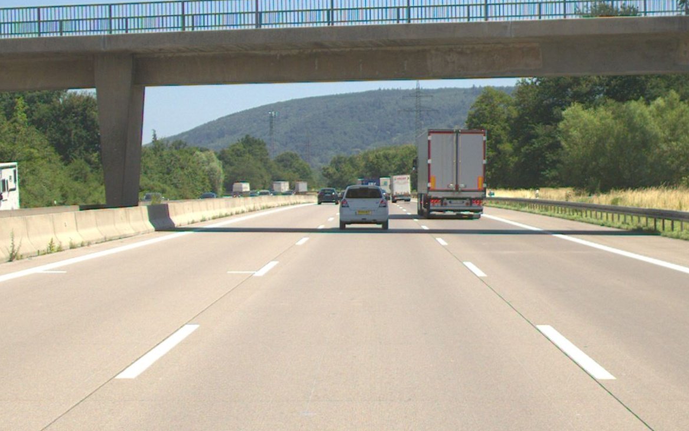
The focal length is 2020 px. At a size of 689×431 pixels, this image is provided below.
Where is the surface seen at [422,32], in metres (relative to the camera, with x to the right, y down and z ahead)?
(2.43, -5.70, 63.33)

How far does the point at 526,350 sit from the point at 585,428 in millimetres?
5734

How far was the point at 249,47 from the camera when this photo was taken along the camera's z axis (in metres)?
66.5

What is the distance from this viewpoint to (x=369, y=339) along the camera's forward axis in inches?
773

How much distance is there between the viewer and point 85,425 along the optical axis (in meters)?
12.7

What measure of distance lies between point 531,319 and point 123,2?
44.9 metres

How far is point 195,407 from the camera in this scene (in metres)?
13.8

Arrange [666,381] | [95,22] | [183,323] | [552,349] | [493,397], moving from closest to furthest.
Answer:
[493,397]
[666,381]
[552,349]
[183,323]
[95,22]

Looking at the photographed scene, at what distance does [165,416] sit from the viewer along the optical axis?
1328 centimetres

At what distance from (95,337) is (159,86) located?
50.1 metres

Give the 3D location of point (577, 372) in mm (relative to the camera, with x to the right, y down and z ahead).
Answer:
(1897, 1262, 16428)

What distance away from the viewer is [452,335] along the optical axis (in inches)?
796

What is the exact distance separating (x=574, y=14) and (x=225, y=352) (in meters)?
45.4

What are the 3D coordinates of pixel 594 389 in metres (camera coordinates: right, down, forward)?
(1.86, 1.29, 15.09)

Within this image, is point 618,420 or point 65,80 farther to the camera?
point 65,80

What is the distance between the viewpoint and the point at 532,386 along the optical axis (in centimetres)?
1517

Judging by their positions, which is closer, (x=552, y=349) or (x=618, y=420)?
(x=618, y=420)

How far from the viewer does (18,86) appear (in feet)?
226

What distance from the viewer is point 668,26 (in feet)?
202

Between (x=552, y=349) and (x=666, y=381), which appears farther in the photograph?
(x=552, y=349)

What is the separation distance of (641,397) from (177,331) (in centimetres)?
730

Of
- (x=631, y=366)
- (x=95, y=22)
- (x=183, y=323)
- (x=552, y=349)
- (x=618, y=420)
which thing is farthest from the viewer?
(x=95, y=22)

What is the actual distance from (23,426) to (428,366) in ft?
16.6
